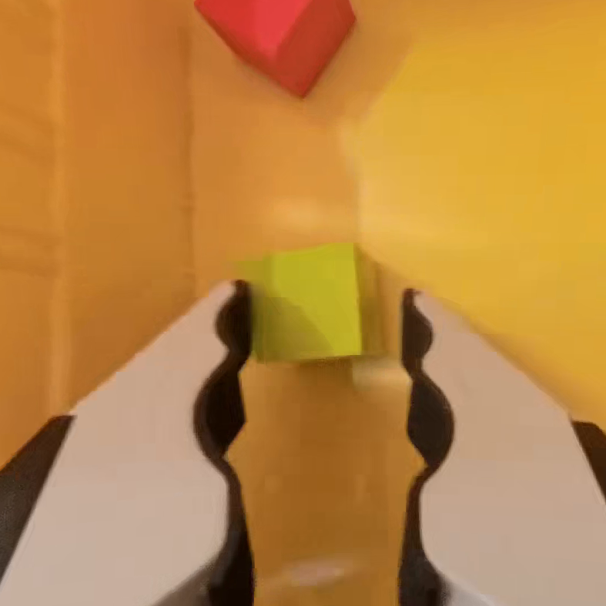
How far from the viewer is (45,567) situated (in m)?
0.07

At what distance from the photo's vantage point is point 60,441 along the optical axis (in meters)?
0.09

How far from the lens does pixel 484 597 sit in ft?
0.21

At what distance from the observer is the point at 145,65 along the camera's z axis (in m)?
0.16

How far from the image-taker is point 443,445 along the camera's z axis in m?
0.10

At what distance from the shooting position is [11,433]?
11.9 centimetres
